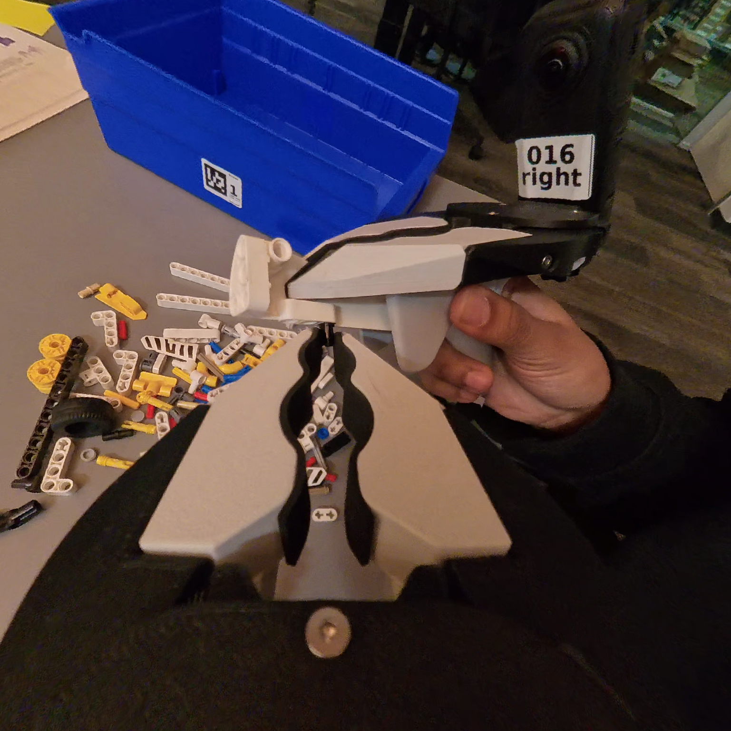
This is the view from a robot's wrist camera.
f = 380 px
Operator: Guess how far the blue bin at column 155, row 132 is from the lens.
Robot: 0.313m
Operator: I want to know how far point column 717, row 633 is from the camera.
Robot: 0.207m
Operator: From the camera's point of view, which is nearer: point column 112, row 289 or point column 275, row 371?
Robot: point column 275, row 371
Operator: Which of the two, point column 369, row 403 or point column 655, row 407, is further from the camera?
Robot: point column 655, row 407
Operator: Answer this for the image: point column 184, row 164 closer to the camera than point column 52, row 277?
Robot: no
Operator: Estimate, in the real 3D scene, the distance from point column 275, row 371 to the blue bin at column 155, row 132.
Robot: 0.325m
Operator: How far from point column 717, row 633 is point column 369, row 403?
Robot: 0.241m
